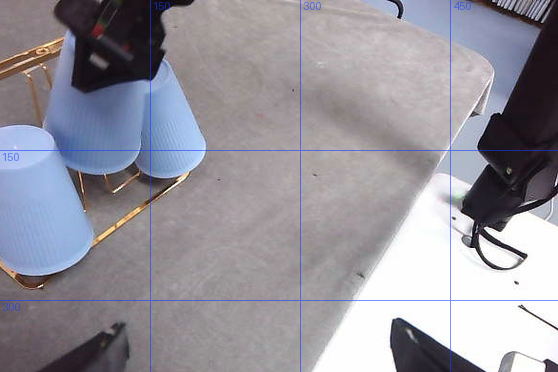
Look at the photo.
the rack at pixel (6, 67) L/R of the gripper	Left
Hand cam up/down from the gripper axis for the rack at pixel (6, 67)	Up
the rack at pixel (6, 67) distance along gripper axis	26.8 cm
